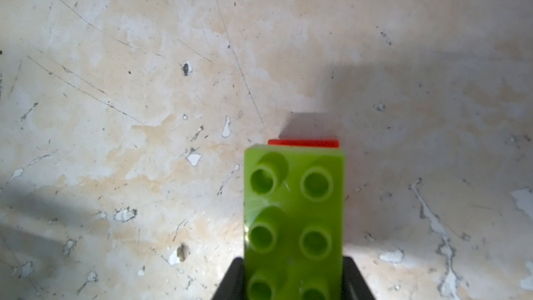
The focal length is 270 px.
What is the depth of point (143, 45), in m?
0.148
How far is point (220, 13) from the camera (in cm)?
14.0
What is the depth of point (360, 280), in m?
0.080
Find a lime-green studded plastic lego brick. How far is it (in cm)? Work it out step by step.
Position in the image: (292, 177)
Edge pixels: (244, 254), (341, 256)
Apparent size = √((341 - 244)² + (256 - 254)²) = 97 px
Physical size ≈ 2.8 cm
Depth = focal length · physical size / apparent size = 270 · 2.8 / 97 = 7.8 cm
